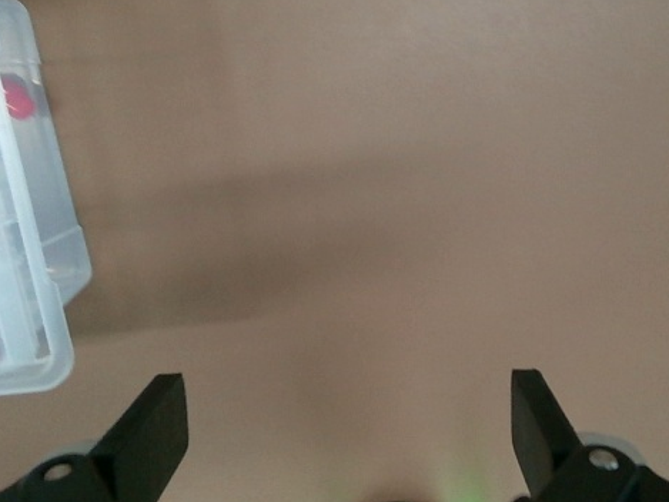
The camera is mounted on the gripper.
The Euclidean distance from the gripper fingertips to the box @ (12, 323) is 445 mm.
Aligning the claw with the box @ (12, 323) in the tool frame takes 310 mm to the left and 99 mm down.
